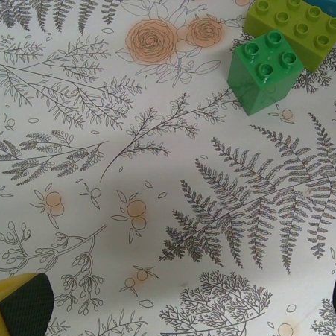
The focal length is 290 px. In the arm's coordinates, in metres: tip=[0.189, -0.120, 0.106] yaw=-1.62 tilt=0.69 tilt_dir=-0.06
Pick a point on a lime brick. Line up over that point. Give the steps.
Lime brick: pixel (296, 25)
Going straight down, the gripper lands at: (190, 268)
Gap right in the picture ≈ 0.075 m
Gap up in the picture ≈ 0.160 m
Picture right, in the arm's axes = (cos(yaw), sin(yaw)) = (cos(-1.62), sin(-1.62)) = (-0.049, -0.999)
Picture up, in the arm's axes = (-sin(yaw), cos(yaw)) = (0.999, -0.049)
Move = gap right × picture right + gap up × picture up = 0.075 × (-0.049, -0.999) + 0.160 × (0.999, -0.049) = (0.156, -0.083) m
Goal = tip + move = (0.189, -0.120) + (0.156, -0.083) = (0.345, -0.203) m
Length of the move = √(0.156² + (-0.083)²) = 0.177 m
Lined up before the move (within 0.02 m)? 0.177 ≥ 0.02, so no
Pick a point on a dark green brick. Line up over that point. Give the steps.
Dark green brick: pixel (266, 70)
Going straight down, the gripper lands at: (190, 268)
Gap right in the picture ≈ 0.047 m
Gap up in the picture ≈ 0.115 m
Picture right, in the arm's axes = (cos(yaw), sin(yaw)) = (cos(-1.62), sin(-1.62)) = (-0.049, -0.999)
Picture up, in the arm's axes = (-sin(yaw), cos(yaw)) = (0.999, -0.049)
Move = gap right × picture right + gap up × picture up = 0.047 × (-0.049, -0.999) + 0.115 × (0.999, -0.049) = (0.113, -0.053) m
Goal = tip + move = (0.189, -0.120) + (0.113, -0.053) = (0.302, -0.173) m
Length of the move = √(0.113² + (-0.053)²) = 0.125 m
Lined up before the move (within 0.02 m)? 0.125 ≥ 0.02, so no
